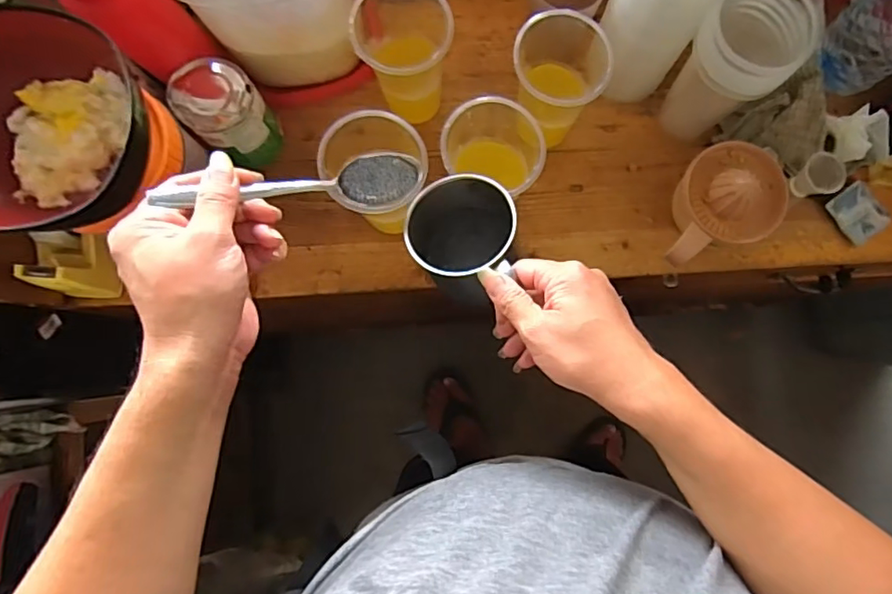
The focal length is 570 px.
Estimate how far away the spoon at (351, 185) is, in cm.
38.7
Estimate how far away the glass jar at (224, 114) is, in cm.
56.8
